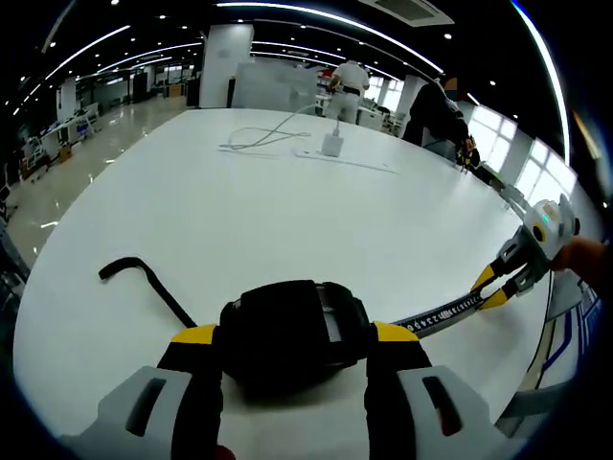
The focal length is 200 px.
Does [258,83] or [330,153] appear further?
[258,83]

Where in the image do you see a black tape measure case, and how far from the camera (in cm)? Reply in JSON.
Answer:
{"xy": [292, 331], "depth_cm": 7.7}

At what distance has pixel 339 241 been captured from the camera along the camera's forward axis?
24.7 centimetres

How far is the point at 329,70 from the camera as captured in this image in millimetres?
4713

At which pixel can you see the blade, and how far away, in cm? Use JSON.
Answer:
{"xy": [441, 312], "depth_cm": 17.7}

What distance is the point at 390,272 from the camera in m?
0.23

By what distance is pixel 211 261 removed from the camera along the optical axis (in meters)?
0.19

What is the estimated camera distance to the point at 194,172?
0.31 meters

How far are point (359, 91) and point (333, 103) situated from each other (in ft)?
1.27

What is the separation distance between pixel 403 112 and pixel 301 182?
616.9 cm

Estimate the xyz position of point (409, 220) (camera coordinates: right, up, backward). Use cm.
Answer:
(19.2, 2.1, -32.4)

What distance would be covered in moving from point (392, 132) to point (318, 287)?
203.97 inches

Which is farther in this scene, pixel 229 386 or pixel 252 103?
pixel 252 103

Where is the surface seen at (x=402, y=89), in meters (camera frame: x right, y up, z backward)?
(3.034, 4.273, -4.372)

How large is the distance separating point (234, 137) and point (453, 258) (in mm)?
557

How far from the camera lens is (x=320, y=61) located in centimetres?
457.3

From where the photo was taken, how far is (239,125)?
0.57m

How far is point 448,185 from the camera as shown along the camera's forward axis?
596 mm

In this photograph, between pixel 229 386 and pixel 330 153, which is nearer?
pixel 229 386
